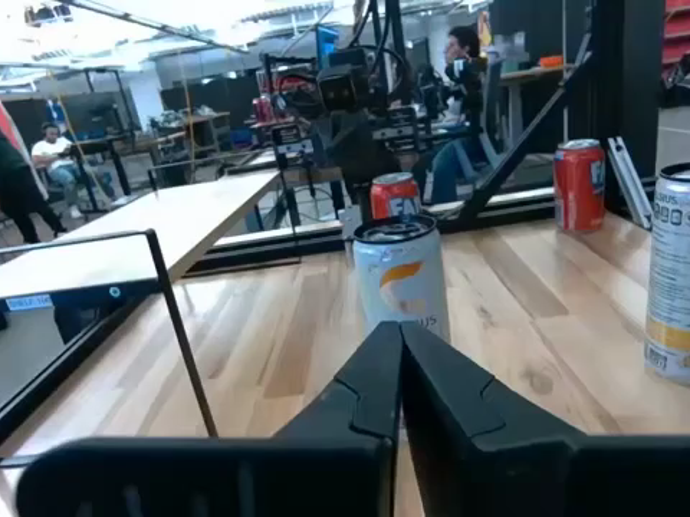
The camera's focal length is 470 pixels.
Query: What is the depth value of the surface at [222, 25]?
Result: ~363.7 cm
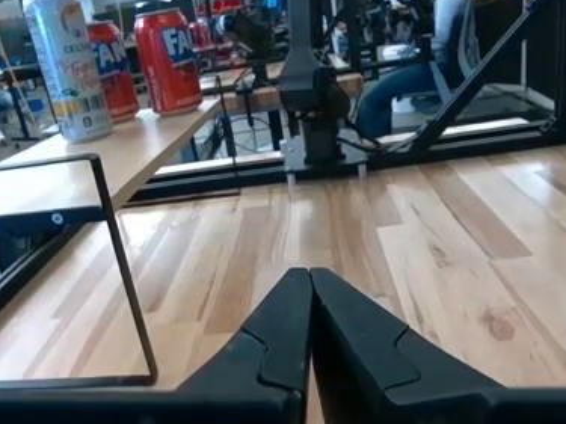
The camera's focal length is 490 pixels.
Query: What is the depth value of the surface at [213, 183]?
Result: ~77.2 cm
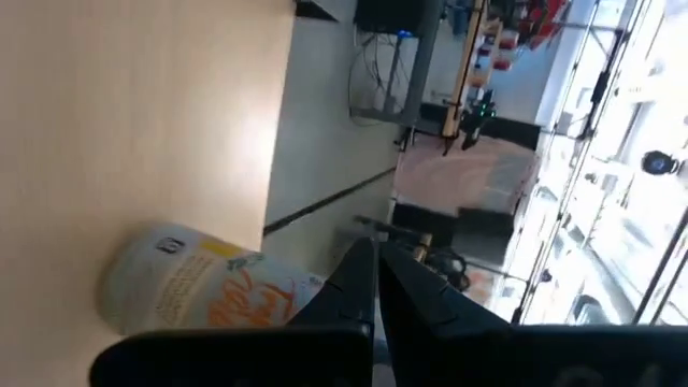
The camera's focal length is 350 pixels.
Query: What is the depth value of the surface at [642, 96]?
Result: ~346.8 cm
